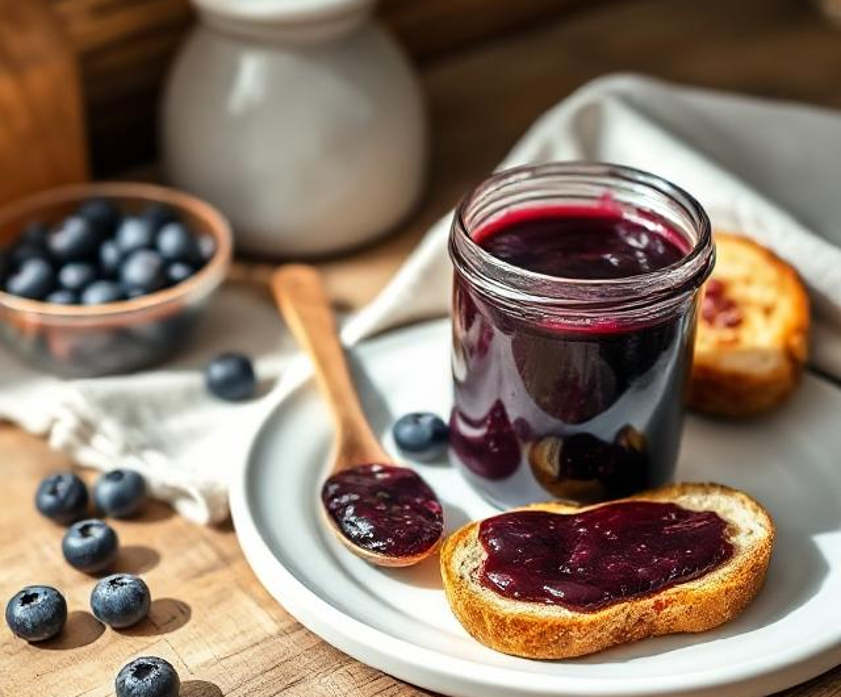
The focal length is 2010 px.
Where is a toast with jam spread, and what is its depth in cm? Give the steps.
Pixel: (606, 571)
Opposite edges: (448, 595), (772, 545)
Size in the image = sqrt((772 - 448)**2 + (595 - 545)**2) = 328 px
Real size ~ 9.1 cm
Distance = focal length * real size / size in the image = 2010 * 9.1 / 328 = 55.8 cm
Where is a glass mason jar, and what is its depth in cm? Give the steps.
Pixel: (573, 345)
Opposite edges: (549, 497), (599, 163)
Size in the image = sqrt((599 - 549)**2 + (497 - 163)**2) = 338 px
Real size ~ 9.9 cm
Distance = focal length * real size / size in the image = 2010 * 9.9 / 338 = 58.9 cm
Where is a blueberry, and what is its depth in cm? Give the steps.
Pixel: (120, 600)
Opposite edges: (91, 605), (150, 596)
Size in the image = sqrt((150 - 91)**2 + (605 - 596)**2) = 60 px
Real size ~ 1.7 cm
Distance = focal length * real size / size in the image = 2010 * 1.7 / 60 = 57.0 cm
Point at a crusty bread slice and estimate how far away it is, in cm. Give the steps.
Pixel: (619, 616)
Opposite edges: (459, 618), (769, 555)
Size in the image = sqrt((769 - 459)**2 + (618 - 555)**2) = 316 px
Real size ~ 8.7 cm
Distance = focal length * real size / size in the image = 2010 * 8.7 / 316 = 55.3 cm
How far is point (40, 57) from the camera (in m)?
0.712
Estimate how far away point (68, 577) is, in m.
0.602
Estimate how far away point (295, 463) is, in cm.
62.8
